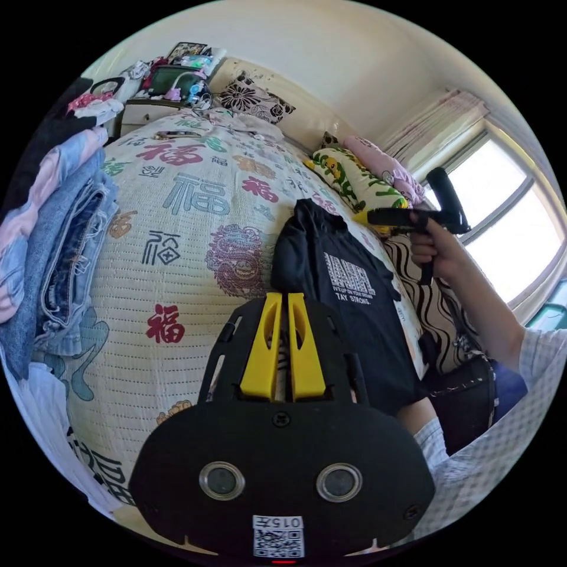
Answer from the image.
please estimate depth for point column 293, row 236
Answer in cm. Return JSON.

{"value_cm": 39.8}

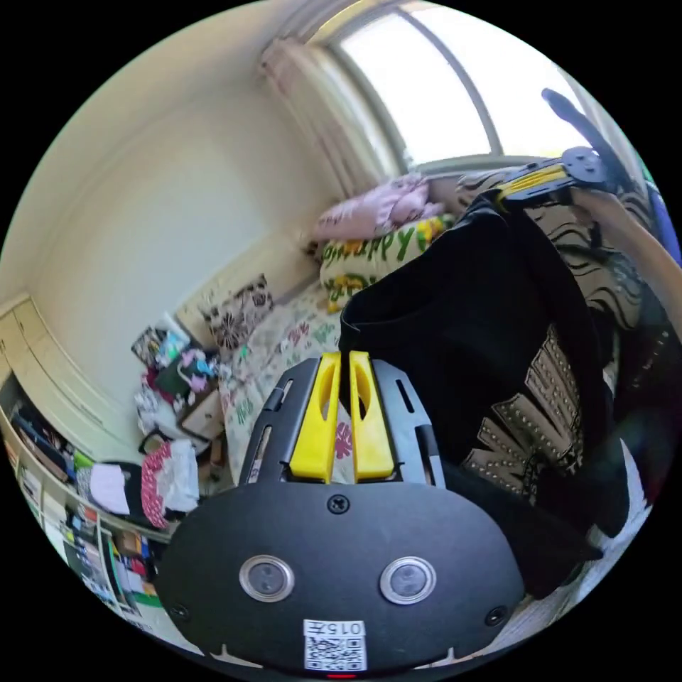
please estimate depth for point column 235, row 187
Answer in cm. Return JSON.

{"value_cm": 136.6}

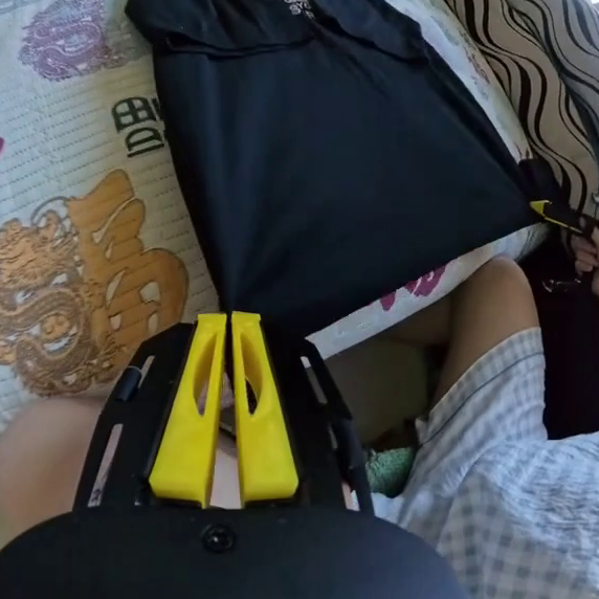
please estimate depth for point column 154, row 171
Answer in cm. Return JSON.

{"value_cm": 24.7}

